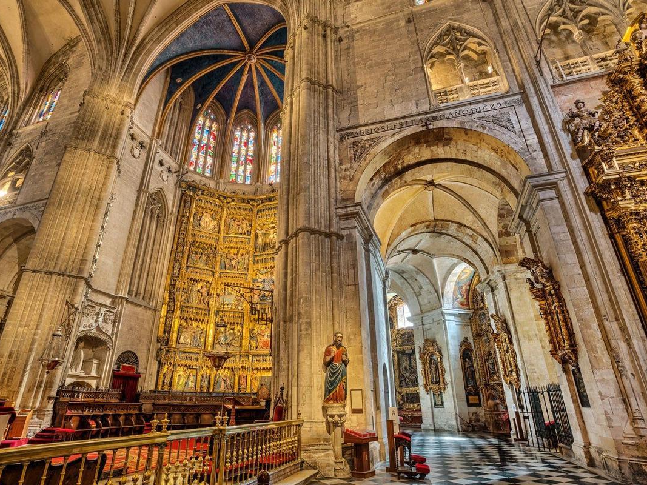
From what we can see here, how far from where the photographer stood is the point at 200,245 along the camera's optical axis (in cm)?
1698

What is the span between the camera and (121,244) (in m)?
14.4

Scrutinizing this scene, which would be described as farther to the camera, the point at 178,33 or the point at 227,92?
the point at 227,92

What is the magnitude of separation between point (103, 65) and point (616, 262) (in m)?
19.0

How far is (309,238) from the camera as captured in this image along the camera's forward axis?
28.3ft

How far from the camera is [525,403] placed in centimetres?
1279

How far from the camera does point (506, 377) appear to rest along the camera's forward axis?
14.3 m

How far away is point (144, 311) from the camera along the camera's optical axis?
14590 mm

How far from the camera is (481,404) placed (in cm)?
1901

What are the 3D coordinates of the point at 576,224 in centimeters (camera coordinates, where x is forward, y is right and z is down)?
(748, 518, -37)

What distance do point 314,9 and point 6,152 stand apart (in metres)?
15.4

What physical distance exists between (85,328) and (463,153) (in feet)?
44.5

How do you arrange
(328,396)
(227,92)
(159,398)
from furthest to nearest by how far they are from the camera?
(227,92) → (159,398) → (328,396)

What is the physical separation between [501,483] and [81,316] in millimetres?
12692

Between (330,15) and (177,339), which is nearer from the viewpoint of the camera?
(330,15)

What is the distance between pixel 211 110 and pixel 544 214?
61.4 feet

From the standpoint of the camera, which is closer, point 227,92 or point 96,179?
point 96,179

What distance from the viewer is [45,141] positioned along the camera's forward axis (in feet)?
50.5

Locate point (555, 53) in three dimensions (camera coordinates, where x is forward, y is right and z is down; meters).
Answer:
(10.01, 6.36, -5.22)

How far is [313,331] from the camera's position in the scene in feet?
25.5

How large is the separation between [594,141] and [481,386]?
1532cm

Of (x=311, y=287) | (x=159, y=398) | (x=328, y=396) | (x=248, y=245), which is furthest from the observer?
(x=248, y=245)

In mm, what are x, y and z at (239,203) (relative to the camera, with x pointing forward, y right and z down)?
(18458, -4402, -2051)
